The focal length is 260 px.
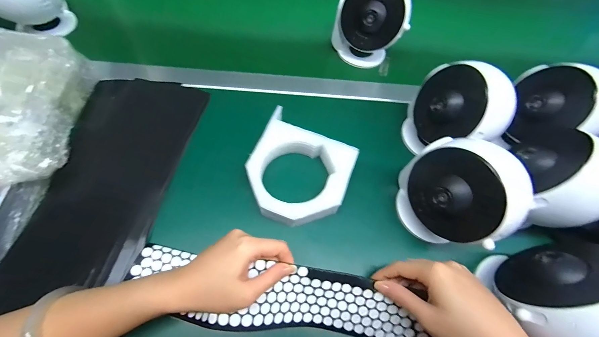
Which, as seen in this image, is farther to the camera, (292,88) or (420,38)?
(420,38)

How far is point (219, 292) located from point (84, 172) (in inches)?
10.20

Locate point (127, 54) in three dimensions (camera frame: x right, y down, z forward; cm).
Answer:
(-56.4, -37.4, 84.8)

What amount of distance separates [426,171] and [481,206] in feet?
0.205

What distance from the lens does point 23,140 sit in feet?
0.982

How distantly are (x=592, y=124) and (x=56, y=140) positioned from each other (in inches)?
24.05

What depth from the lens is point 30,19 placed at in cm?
40.9

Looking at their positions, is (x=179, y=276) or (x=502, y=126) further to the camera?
(x=502, y=126)

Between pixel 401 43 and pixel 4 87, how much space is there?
1193 mm

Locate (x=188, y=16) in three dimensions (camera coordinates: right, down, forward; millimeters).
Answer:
(-337, -463, 789)

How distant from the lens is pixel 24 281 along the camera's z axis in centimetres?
28.0

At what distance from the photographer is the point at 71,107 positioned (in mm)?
342

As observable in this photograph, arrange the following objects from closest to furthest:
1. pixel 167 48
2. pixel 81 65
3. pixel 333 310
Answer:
pixel 333 310 → pixel 81 65 → pixel 167 48

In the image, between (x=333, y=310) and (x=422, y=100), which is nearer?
(x=333, y=310)

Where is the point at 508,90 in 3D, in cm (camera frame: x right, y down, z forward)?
(23.2, -8.7, 28.8)

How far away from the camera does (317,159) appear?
14.32 inches

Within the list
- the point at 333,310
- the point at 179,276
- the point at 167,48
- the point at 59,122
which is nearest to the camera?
the point at 179,276

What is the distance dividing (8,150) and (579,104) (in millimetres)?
641

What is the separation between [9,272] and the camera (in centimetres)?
27.0

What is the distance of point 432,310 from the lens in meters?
0.215

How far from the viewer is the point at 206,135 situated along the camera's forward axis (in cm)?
37.6

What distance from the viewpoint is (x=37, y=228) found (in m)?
0.293

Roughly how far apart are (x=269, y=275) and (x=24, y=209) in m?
0.285
